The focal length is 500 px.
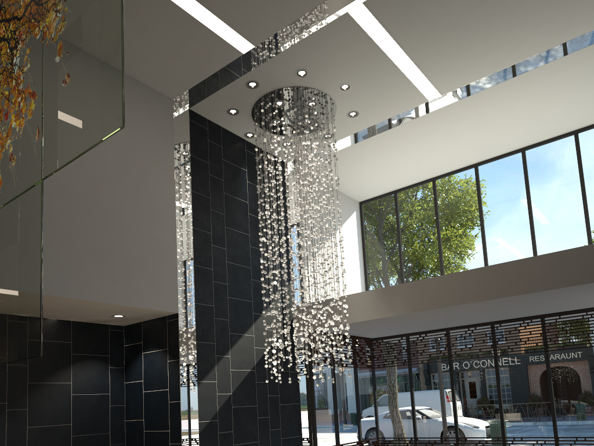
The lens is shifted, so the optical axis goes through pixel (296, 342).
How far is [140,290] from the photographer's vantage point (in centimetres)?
642

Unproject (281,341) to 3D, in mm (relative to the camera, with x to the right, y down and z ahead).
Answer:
(-218, -21, 6828)

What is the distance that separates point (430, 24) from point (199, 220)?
154 inches

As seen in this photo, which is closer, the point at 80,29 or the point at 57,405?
the point at 80,29

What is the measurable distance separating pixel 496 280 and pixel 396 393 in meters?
3.98

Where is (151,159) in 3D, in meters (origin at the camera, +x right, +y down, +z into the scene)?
(-1.99, -2.49, 6.81)

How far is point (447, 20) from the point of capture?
600 cm

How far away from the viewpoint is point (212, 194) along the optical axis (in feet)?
25.1

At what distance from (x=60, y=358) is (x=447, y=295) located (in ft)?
18.5

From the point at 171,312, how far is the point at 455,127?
566 cm

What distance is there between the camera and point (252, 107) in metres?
7.55

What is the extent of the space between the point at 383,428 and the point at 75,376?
20.7 ft

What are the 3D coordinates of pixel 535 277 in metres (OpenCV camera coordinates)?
(3.26, -0.89, 6.82)

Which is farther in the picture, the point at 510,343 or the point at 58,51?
the point at 510,343

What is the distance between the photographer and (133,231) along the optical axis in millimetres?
6448

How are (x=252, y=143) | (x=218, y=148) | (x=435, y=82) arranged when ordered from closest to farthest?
1. (x=435, y=82)
2. (x=218, y=148)
3. (x=252, y=143)

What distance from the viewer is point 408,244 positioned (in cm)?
1057

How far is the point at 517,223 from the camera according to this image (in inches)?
364

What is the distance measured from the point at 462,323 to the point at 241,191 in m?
4.72

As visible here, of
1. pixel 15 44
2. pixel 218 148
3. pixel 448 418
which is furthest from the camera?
pixel 448 418

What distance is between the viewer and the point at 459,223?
9.92 metres

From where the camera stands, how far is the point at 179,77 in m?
6.77

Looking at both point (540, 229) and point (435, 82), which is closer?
point (435, 82)
